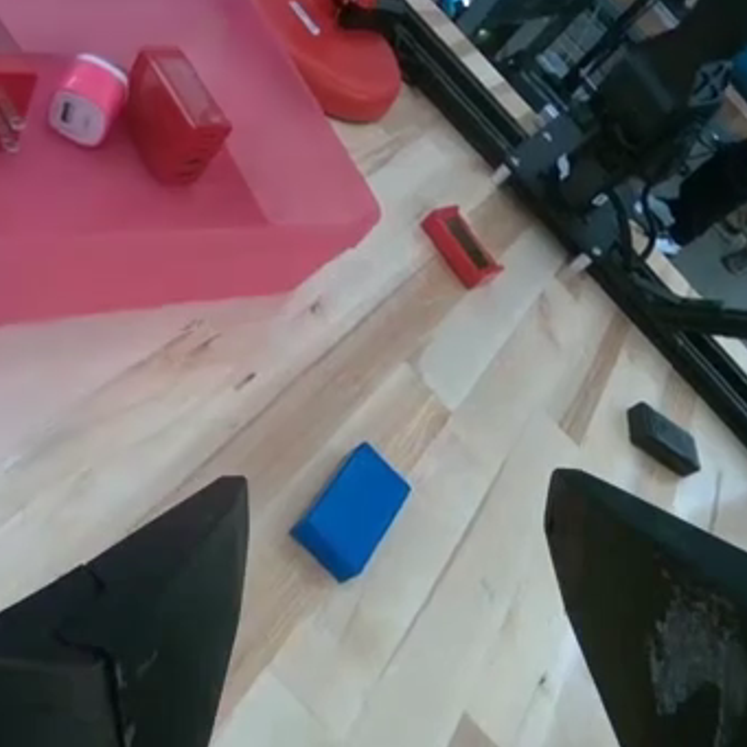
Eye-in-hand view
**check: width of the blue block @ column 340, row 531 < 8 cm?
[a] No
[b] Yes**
[b] Yes

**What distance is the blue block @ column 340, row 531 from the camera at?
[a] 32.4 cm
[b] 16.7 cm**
[a] 32.4 cm

